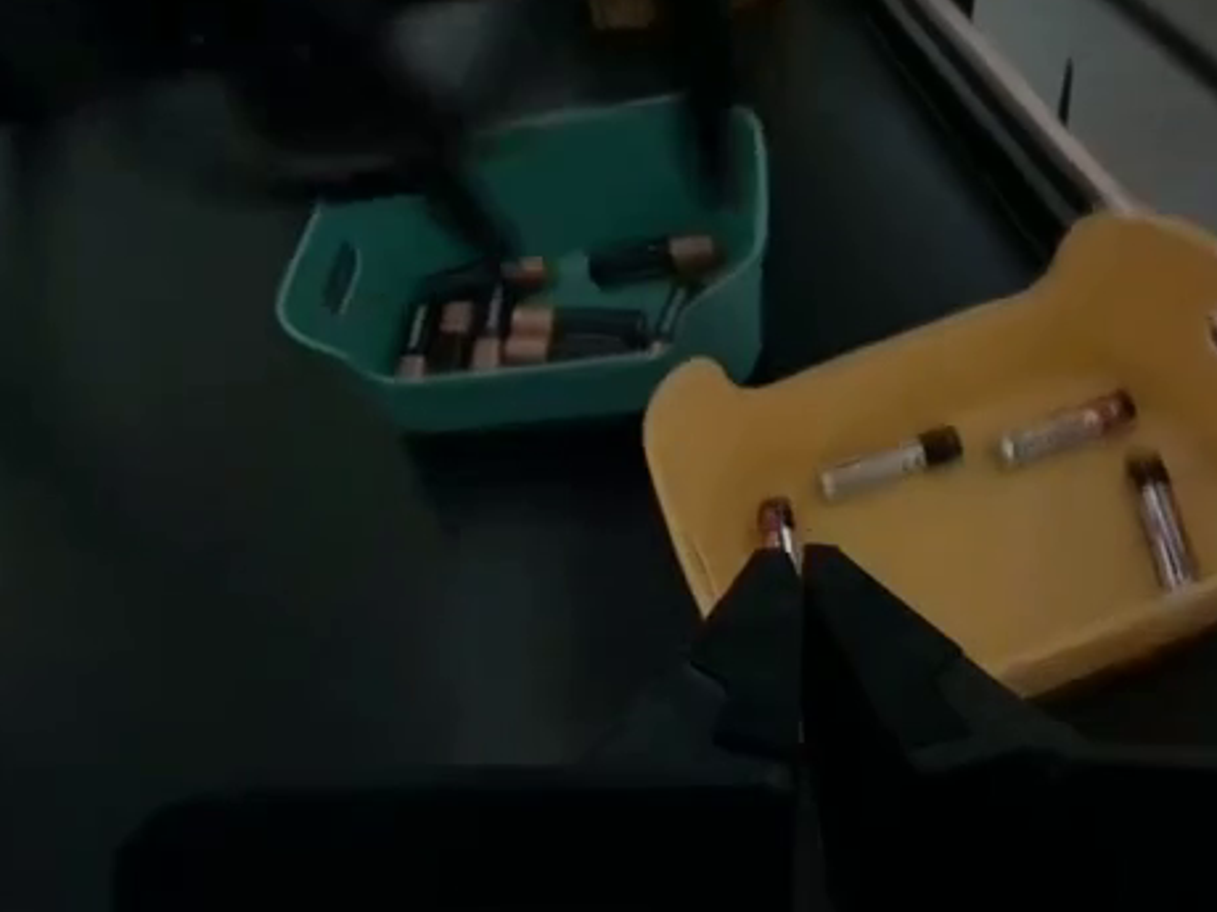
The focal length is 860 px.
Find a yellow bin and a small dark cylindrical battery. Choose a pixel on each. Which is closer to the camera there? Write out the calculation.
Yellow bin: pixel (1004, 551), depth ≈ 24.1 cm
Small dark cylindrical battery: pixel (681, 255), depth ≈ 32.5 cm
Comparison: 24.1 < 32.5
Closer: yellow bin
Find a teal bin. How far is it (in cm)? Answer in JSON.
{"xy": [588, 175], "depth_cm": 31.9}
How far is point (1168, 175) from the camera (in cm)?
148.8
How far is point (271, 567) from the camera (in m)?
0.288
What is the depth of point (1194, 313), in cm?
23.1
